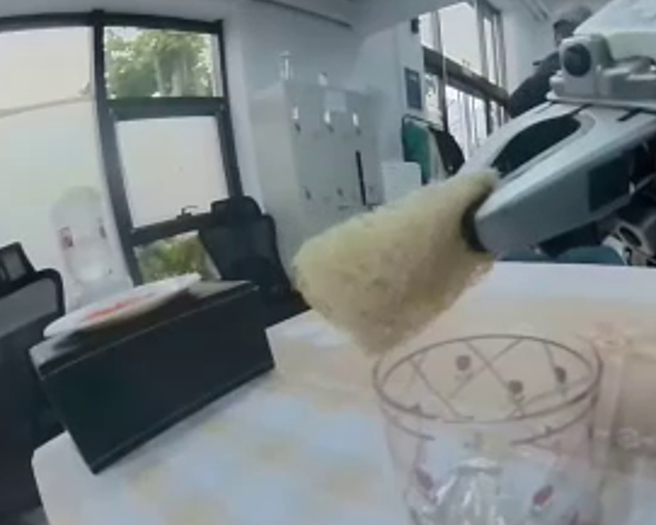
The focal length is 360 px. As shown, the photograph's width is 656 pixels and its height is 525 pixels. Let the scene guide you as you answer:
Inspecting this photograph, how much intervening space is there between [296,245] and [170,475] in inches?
95.62

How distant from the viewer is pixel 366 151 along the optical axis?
115.74 inches

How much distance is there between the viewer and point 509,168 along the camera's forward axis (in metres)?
0.18

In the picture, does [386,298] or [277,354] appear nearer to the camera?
[386,298]

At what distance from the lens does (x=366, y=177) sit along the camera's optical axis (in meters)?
2.94

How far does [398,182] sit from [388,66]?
134.8cm

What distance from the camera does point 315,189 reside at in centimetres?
264.4

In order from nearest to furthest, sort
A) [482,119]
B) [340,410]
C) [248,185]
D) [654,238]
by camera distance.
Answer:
[654,238], [340,410], [248,185], [482,119]

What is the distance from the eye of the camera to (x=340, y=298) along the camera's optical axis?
14.4cm

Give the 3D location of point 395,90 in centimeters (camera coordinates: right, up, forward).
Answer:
(57.5, 171.8, 361.8)

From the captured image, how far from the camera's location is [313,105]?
263.9cm

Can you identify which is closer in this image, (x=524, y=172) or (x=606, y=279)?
(x=524, y=172)

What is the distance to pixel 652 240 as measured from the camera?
155mm

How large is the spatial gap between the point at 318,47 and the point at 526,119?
340.2 centimetres

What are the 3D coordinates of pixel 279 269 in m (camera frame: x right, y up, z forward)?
(-0.333, -0.047, 2.676)

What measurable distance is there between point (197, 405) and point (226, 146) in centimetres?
287.9

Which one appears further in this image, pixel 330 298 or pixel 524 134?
pixel 524 134

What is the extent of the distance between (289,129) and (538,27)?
4678 mm

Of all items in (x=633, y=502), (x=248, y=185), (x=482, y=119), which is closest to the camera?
(x=633, y=502)

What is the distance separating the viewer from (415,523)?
14.7 cm

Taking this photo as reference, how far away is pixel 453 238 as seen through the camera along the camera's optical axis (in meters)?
0.15

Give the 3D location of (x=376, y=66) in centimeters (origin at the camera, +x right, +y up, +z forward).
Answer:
(35.5, 187.6, 348.3)

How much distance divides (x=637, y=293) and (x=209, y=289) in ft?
1.78
